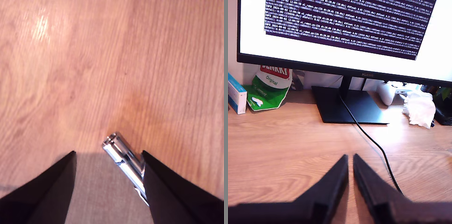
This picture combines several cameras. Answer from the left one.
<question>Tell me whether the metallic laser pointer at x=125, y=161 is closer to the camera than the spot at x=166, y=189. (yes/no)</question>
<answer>No.</answer>
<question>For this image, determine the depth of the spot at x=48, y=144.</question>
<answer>Around 15.5 cm.</answer>
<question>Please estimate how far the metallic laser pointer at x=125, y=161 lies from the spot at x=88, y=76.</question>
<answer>It comes to 6.6 cm.</answer>
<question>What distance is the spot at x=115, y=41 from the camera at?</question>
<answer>The spot at x=115, y=41 sits about 15.6 cm away.</answer>
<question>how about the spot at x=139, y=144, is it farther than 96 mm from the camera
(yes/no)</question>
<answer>Yes.</answer>
